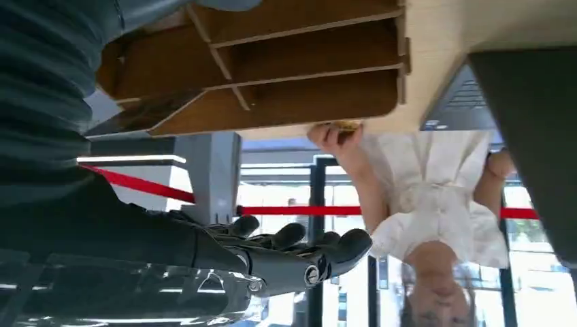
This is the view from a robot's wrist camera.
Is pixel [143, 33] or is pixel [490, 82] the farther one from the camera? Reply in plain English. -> It would be pixel [490, 82].
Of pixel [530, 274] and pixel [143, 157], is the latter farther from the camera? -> yes
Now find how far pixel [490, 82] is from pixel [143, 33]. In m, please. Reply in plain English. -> I'd say 0.35 m.
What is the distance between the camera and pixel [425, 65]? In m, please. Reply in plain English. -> Approximately 0.36 m.
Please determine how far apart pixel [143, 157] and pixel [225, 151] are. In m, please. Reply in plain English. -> 2.16 m
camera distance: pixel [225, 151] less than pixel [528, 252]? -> yes
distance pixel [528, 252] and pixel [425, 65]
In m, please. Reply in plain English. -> About 3.22 m.
